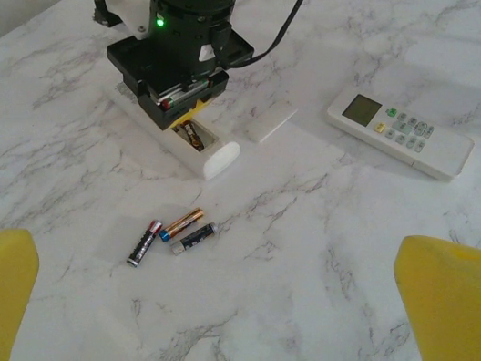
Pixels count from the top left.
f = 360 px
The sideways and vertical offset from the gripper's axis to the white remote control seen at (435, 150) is 20.0 centimetres to the right and 9.6 centimetres down.
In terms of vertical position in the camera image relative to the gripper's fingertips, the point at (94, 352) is further down.
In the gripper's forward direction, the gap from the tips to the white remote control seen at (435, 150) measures 21.4 centimetres.
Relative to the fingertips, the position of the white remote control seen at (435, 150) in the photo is higher.
